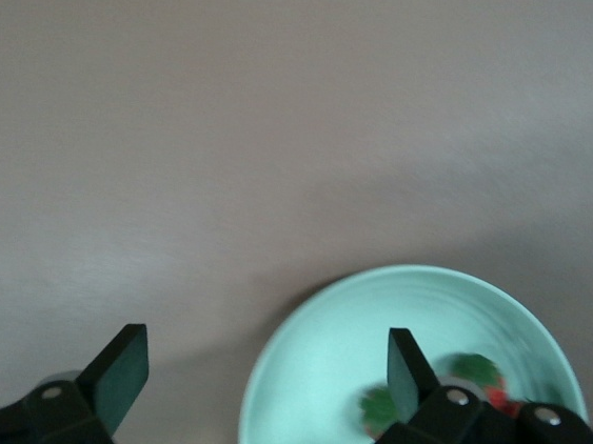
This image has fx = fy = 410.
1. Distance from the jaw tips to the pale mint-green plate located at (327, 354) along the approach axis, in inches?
3.4
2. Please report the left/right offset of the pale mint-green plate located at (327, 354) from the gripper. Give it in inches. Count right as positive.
1.2
